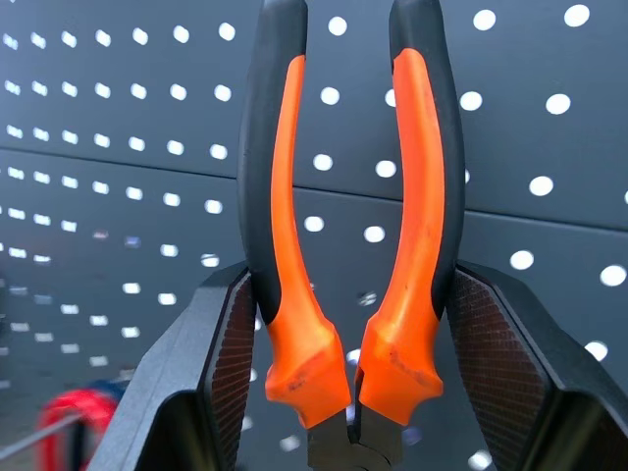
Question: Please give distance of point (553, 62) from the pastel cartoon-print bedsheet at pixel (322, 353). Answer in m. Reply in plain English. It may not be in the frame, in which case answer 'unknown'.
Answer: unknown

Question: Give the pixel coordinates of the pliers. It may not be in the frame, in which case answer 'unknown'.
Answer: (416, 196)

